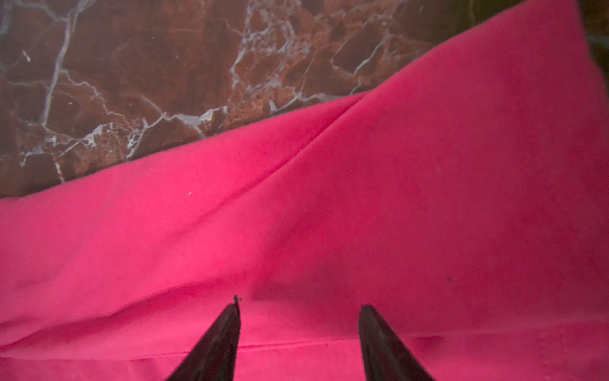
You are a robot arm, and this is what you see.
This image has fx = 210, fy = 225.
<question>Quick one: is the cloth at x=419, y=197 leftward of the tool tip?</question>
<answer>No</answer>
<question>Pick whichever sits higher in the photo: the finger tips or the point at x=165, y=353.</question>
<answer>The finger tips</answer>
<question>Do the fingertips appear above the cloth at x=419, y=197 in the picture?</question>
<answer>No</answer>
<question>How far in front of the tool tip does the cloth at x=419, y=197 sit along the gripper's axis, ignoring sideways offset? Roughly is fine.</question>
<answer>2 centimeters</answer>
